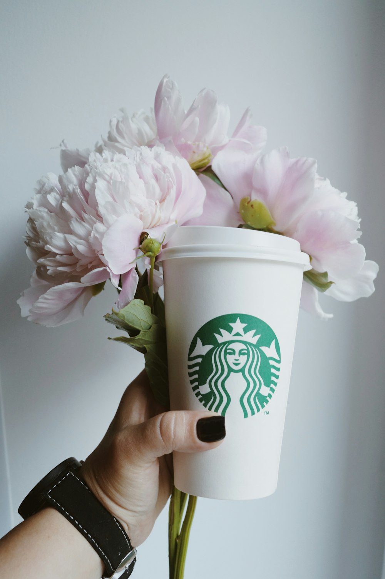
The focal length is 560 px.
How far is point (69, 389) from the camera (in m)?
0.504
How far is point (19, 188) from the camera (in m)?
0.478
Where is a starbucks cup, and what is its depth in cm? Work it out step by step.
Position in the image: (232, 350)
Edges: (232, 228), (232, 497)
Span in the image = 497 - 228 = 269 px
Real span ~ 15.9 cm
Depth = focal length * real span / span in the image = 560 * 15.9 / 269 = 33.1 cm
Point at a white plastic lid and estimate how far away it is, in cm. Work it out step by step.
Position in the image: (233, 245)
Edges: (169, 240), (307, 254)
Span in the image = sqrt((307 - 169)**2 + (254 - 240)**2) = 139 px
Real span ~ 8.0 cm
Depth = focal length * real span / span in the image = 560 * 8.0 / 139 = 32.2 cm
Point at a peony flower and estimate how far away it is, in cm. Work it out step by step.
Position in the image: (102, 226)
Edges: (20, 305), (179, 158)
Span in the image = sqrt((179 - 20)**2 + (305 - 158)**2) = 217 px
Real span ~ 12.5 cm
Depth = focal length * real span / span in the image = 560 * 12.5 / 217 = 32.3 cm
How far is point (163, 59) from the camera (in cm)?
49.5
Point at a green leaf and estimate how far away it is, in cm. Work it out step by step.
Position in the image: (146, 341)
Edges: (132, 300), (168, 407)
Span in the image = sqrt((168 - 132)**2 + (407 - 300)**2) = 113 px
Real span ~ 7.1 cm
Depth = focal length * real span / span in the image = 560 * 7.1 / 113 = 35.2 cm
